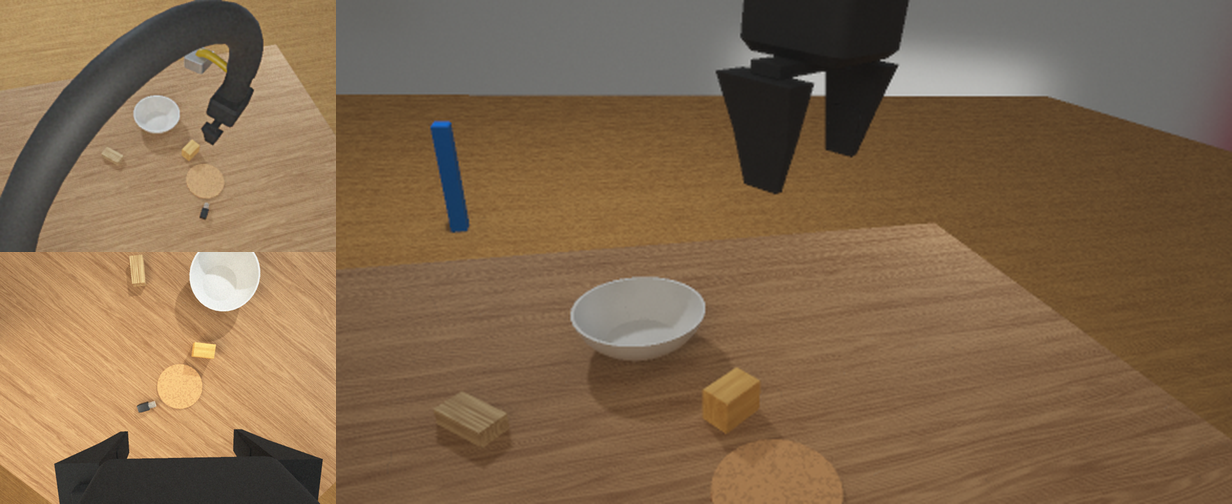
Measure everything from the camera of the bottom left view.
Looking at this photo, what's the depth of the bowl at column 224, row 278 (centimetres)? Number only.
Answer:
35.7
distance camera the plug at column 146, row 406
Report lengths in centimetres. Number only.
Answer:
37.9
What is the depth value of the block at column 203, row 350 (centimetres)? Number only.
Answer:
34.6
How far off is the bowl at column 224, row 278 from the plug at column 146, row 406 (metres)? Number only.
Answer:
0.305
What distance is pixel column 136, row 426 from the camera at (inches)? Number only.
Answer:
15.7
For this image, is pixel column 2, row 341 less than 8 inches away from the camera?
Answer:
No
